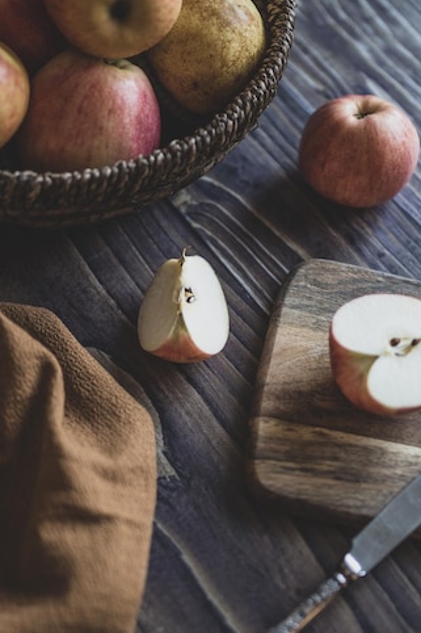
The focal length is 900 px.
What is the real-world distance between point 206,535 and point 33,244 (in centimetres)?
29

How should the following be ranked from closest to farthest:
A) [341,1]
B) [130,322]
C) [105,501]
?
1. [105,501]
2. [130,322]
3. [341,1]

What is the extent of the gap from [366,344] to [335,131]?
8.9 inches

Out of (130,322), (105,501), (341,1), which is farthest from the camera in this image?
(341,1)

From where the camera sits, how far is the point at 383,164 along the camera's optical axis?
77 cm

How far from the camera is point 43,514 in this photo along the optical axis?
57cm

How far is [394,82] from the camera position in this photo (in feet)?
3.03

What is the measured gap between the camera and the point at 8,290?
2.34 ft

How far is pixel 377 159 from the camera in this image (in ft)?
2.53

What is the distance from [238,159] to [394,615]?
17.0 inches

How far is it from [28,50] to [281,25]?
8.3 inches

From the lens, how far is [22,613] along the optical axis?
0.54 m

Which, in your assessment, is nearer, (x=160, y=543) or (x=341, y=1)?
(x=160, y=543)

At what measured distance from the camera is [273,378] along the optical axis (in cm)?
67

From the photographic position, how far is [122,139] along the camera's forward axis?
672 mm

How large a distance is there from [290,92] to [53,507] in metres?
0.51

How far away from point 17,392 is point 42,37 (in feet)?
0.91

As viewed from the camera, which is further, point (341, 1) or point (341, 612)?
point (341, 1)

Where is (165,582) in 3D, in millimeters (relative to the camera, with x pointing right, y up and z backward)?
(-29, -172, -586)

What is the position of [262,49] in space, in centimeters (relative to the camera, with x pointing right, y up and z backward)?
(4, 22, -74)

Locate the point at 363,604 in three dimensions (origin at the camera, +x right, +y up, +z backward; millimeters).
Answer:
(100, -188, -594)

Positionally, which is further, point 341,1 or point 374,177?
point 341,1

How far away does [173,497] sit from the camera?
0.63 meters
